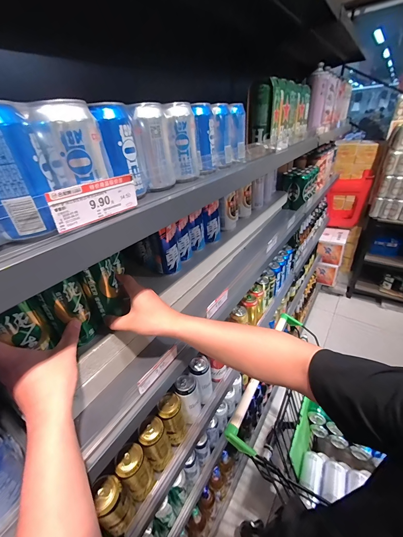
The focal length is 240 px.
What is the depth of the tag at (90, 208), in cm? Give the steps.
Opposite edges: (51, 215), (135, 189)
True size ≈ 9.8 cm
Size in the image = sqrt((135 - 51)^2 + (215 - 189)^2) = 88 px
Distance from the camera = focal length * true size / size in the image = 240 * 9.8 / 88 = 26.7 cm
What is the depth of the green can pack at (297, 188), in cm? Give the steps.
Opposite edges: (296, 167), (296, 210)
True size ≈ 22.8 cm
Size in the image = 210 - 167 = 43 px
Distance from the camera = focal length * true size / size in the image = 240 * 22.8 / 43 = 127.3 cm
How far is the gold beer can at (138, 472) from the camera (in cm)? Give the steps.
Opposite edges: (121, 449), (146, 497)
True size ≈ 12.6 cm
Size in the image = sqrt((146 - 121)^2 + (497 - 449)^2) = 54 px
Distance from the camera = focal length * true size / size in the image = 240 * 12.6 / 54 = 56.0 cm
